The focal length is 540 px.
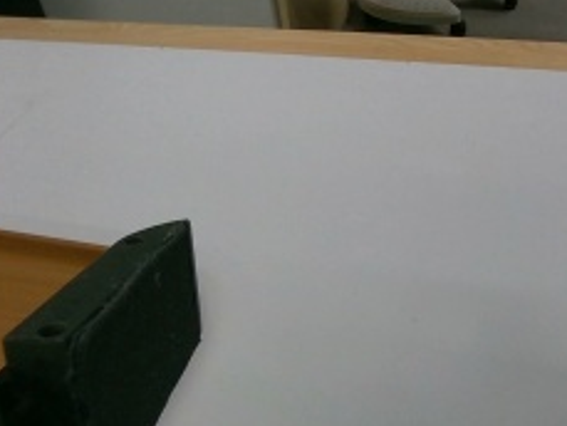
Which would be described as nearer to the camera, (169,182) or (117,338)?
(117,338)

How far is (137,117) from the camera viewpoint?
362mm

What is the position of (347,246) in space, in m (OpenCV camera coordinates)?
(0.030, 0.015, 0.241)

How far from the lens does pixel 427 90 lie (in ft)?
1.10

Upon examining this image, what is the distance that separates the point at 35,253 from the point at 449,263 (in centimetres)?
18.6

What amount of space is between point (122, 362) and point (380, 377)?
0.425 ft

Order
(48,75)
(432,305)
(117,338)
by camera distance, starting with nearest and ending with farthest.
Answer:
(117,338) → (432,305) → (48,75)

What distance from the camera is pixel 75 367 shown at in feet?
0.22

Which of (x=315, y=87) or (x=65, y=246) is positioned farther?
(x=315, y=87)

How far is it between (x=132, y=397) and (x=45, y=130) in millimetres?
324

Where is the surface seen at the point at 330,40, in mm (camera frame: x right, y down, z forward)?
(42, -150, 466)

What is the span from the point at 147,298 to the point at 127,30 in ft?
1.64

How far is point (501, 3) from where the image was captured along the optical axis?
190.8 centimetres

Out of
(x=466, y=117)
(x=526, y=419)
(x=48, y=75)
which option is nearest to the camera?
(x=526, y=419)

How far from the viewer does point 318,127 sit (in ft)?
1.06

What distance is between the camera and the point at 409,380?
18.5 cm

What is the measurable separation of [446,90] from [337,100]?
0.230 feet

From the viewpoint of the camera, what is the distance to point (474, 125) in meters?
0.30

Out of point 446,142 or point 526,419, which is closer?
point 526,419

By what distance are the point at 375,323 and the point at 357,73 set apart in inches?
8.46

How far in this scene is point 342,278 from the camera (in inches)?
8.92

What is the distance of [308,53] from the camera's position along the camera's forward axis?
45.0 cm

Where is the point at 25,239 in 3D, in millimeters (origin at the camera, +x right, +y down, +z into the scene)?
(-115, 12, 264)
